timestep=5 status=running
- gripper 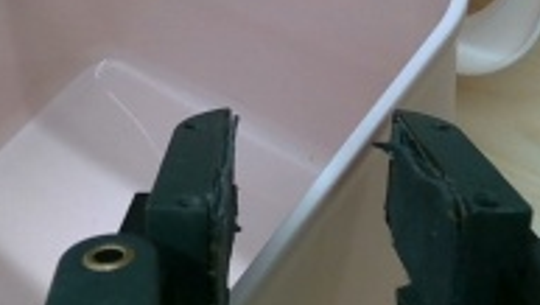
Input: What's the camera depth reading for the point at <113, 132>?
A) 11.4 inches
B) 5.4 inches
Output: A
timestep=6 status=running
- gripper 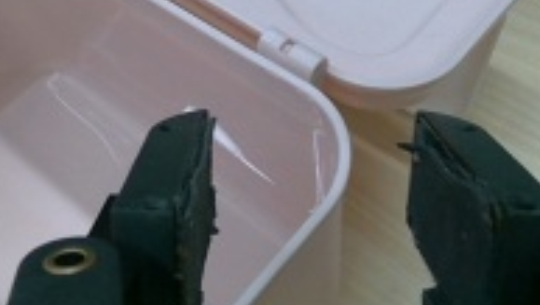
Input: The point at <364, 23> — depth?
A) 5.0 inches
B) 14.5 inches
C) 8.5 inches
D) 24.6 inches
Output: C
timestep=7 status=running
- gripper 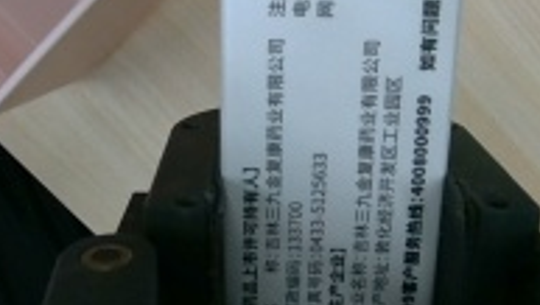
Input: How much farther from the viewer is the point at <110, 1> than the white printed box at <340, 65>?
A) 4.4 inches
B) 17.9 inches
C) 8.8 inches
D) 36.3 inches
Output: A
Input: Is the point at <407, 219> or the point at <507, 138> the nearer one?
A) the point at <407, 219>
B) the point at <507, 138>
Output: A
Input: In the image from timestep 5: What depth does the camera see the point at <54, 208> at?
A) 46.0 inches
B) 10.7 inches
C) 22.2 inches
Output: B
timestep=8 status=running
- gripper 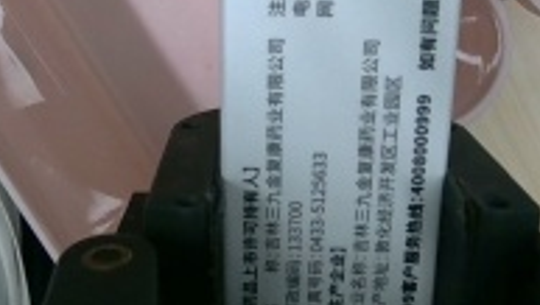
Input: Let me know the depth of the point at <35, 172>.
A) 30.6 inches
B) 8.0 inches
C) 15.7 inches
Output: B
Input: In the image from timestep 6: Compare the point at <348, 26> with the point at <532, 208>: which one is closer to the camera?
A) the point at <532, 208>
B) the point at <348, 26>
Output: A
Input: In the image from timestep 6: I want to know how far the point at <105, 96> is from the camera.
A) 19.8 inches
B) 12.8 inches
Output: B
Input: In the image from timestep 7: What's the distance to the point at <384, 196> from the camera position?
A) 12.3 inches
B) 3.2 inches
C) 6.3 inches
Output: B
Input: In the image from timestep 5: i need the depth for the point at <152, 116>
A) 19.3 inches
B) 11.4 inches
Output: B
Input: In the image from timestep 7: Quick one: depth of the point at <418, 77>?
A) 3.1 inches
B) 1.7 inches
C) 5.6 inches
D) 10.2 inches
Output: A
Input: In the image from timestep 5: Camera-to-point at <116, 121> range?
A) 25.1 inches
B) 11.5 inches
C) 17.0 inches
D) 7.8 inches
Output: B
